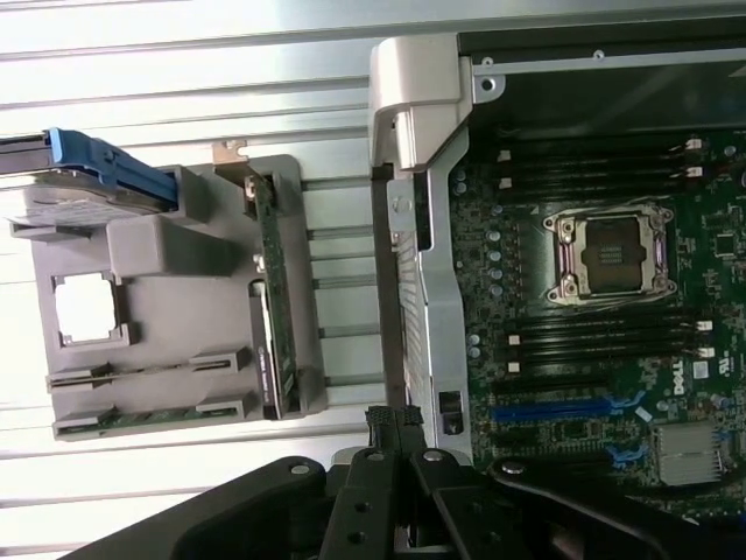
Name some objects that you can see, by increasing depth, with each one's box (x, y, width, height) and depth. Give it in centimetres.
green expansion card: [251, 174, 45, 245]; 29.1 cm
open computer chassis: [371, 18, 375, 505]; 35.0 cm
metal CPU socket: [543, 204, 134, 102]; 35.1 cm
green expansion card: [450, 131, 296, 387]; 35.2 cm

